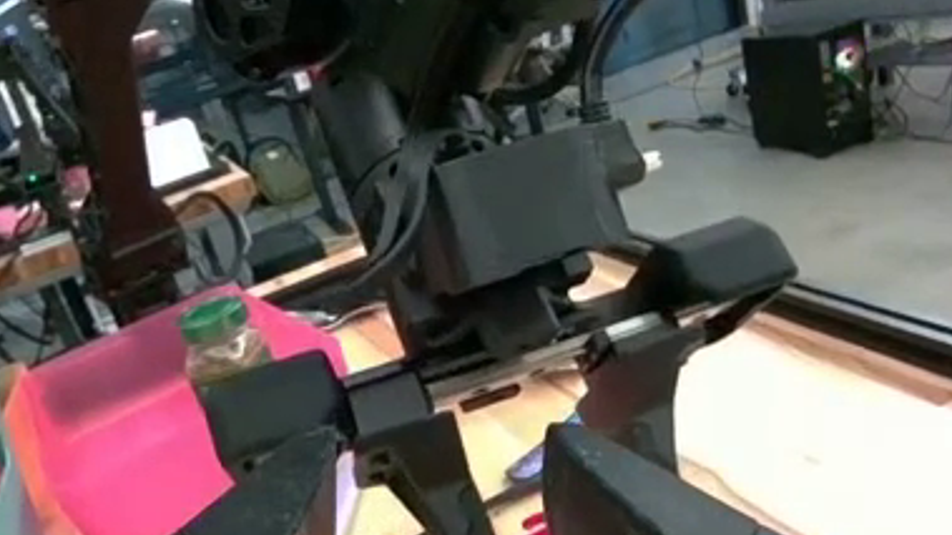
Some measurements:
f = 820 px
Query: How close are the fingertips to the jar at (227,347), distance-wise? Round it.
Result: 16 inches.
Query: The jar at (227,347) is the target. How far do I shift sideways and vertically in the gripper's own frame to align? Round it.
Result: Left by 4 inches, then down by 5 inches.
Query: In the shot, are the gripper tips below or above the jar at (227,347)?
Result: Below.
